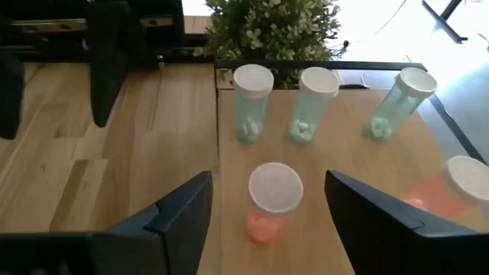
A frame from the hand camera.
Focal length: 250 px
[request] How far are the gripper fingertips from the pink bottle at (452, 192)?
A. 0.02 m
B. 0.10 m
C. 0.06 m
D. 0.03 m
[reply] B
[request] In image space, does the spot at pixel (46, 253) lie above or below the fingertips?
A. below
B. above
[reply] A
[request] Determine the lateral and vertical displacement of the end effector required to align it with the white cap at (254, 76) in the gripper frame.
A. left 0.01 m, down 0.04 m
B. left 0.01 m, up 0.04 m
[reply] B
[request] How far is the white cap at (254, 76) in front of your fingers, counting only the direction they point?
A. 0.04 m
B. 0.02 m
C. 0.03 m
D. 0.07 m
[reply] D
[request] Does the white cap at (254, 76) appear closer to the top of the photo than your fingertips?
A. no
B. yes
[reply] B
